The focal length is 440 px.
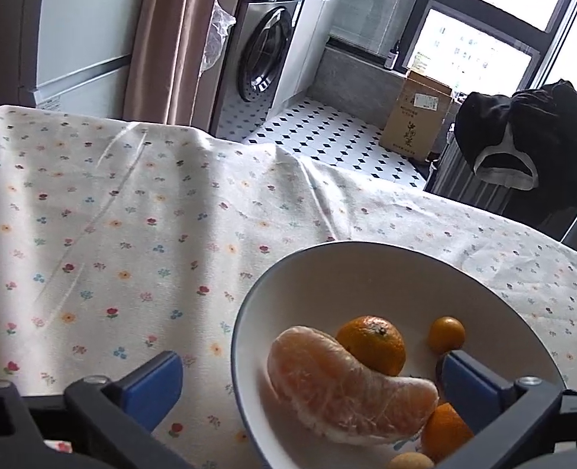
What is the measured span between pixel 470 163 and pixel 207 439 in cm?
112.7

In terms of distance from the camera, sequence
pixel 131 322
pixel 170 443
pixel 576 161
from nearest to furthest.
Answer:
pixel 170 443 → pixel 131 322 → pixel 576 161

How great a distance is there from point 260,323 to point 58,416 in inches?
5.66

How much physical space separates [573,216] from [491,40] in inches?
67.72

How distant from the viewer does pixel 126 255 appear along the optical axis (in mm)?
274

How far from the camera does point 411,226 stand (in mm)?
405

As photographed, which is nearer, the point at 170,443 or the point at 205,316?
the point at 170,443

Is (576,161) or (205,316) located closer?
(205,316)

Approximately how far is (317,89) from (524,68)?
53.33 inches

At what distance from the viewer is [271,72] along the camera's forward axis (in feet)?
6.362

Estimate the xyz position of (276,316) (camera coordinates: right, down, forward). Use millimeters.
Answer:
(-7, 44, 234)

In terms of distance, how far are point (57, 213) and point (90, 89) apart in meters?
0.782

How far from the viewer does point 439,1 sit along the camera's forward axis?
7.552 feet

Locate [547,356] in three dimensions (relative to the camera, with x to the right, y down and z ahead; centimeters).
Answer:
(17.3, 8.1, 25.0)

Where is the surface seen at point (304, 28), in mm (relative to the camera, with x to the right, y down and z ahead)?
(71, -1060, 2081)

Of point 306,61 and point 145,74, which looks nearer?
point 145,74

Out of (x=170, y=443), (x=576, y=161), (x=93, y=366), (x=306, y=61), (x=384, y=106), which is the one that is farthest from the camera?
(x=384, y=106)

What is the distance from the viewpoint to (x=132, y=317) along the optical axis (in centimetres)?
23.7

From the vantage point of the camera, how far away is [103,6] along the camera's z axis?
2.722 feet

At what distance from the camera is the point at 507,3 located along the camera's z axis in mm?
2154

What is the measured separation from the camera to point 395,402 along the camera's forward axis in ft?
0.675

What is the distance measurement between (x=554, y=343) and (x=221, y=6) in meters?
1.455

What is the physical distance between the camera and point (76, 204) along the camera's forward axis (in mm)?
300
